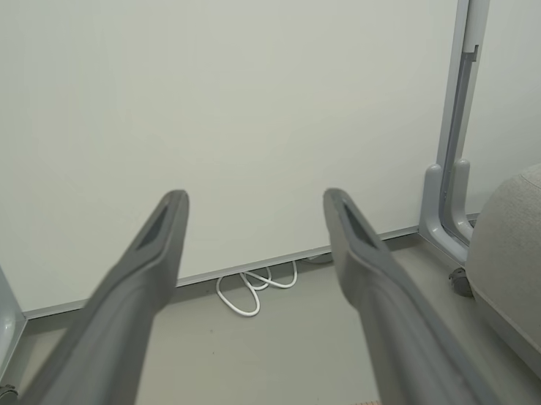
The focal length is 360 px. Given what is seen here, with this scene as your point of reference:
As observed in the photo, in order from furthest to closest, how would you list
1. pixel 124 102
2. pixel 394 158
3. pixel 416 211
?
1. pixel 416 211
2. pixel 394 158
3. pixel 124 102

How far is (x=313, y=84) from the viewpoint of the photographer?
26.45 inches

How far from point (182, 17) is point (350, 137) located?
0.398 meters

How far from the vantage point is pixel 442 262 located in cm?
90.0

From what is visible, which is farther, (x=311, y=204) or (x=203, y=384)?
(x=311, y=204)

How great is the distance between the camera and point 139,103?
0.606 metres

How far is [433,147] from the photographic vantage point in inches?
32.10

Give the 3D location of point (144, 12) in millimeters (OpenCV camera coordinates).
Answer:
(-201, -305, 544)

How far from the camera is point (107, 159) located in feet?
2.090

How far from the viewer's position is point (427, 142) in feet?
2.640

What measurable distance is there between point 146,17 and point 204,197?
34.4cm

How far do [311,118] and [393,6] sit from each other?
0.843 feet

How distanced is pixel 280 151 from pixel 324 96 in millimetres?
140

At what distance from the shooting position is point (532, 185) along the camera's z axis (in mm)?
551

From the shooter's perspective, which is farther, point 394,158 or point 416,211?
point 416,211

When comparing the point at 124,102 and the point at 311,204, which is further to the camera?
the point at 311,204

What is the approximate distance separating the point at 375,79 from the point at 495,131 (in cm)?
37.0

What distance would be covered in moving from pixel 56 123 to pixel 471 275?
2.567ft

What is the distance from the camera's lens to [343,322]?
2.525 ft

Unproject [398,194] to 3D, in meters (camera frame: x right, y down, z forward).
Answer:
(0.305, -0.021, 0.852)

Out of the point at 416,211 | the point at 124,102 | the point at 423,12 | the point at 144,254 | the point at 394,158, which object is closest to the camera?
the point at 144,254

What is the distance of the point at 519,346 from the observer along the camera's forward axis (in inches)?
23.42

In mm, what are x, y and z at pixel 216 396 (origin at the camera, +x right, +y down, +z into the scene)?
(-94, 337, 644)
